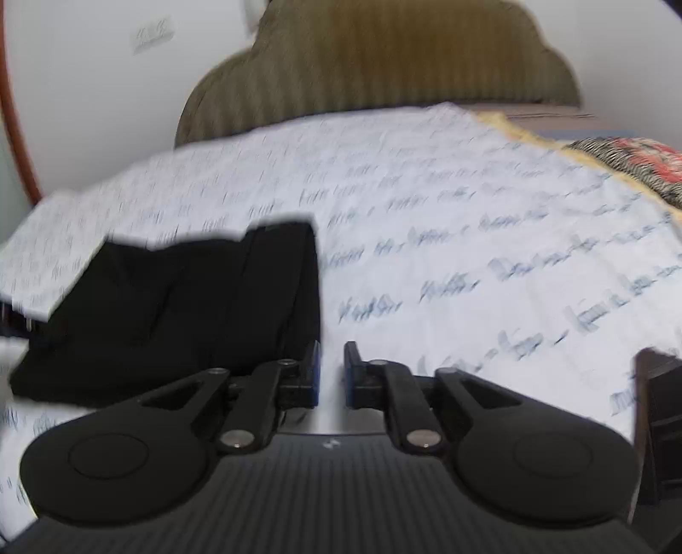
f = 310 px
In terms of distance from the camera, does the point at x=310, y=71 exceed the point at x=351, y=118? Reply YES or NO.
YES.
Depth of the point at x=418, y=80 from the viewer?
About 110 centimeters.
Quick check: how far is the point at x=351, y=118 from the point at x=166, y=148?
About 78 centimeters.
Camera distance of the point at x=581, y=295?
About 19 centimeters.
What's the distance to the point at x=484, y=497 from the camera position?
About 4 centimeters.
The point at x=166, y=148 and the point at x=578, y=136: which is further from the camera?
The point at x=166, y=148.
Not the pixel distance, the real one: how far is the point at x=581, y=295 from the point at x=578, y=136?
About 88 centimeters.
